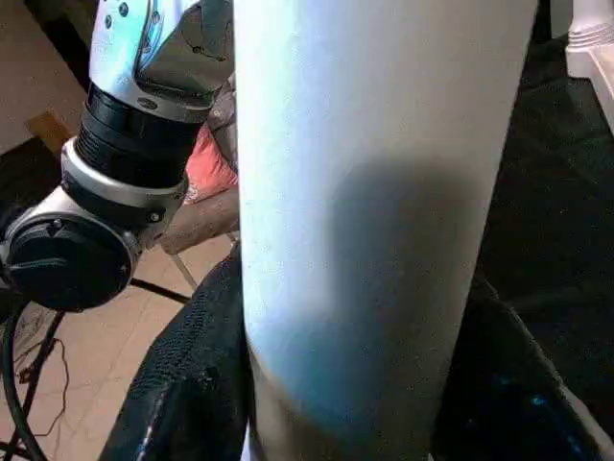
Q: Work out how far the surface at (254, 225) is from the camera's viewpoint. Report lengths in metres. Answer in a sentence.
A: Judging by eye, the surface at (254, 225) is 0.063 m from the camera.
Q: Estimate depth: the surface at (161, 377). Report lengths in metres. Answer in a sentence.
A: The distance from the camera to the surface at (161, 377) is 0.061 m.
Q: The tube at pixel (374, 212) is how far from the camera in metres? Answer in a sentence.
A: In this image, the depth of the tube at pixel (374, 212) is roughly 0.054 m.
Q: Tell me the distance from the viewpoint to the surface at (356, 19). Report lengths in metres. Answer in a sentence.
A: Judging by eye, the surface at (356, 19) is 0.045 m from the camera.
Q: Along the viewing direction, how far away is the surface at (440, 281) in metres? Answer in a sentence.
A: The z-distance from the camera to the surface at (440, 281) is 0.061 m.
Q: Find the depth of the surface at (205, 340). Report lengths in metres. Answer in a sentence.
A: The surface at (205, 340) has a depth from the camera of 0.069 m.
